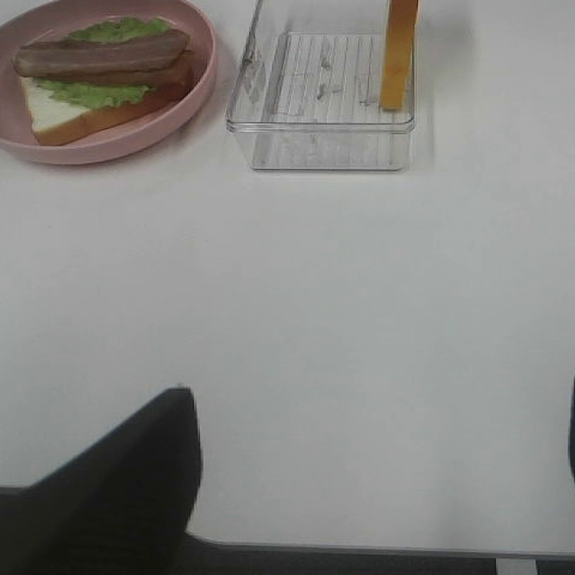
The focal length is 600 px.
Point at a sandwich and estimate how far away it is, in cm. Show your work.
Position in the image: (116, 71)
Edge pixels: (25, 100), (189, 51)
Size in pixels = √((189 − 25)² + (100 − 51)²) = 171 px
Actual size ≈ 13.1 cm
Depth = focal length × actual size ÷ size in pixels = 600 × 13.1 ÷ 171 = 46.0 cm
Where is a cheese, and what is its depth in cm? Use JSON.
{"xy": [401, 26], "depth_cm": 42.1}
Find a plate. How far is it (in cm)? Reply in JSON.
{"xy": [55, 18], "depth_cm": 53.8}
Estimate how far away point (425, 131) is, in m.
0.469
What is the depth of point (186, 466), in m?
0.111
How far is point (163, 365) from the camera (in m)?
0.360
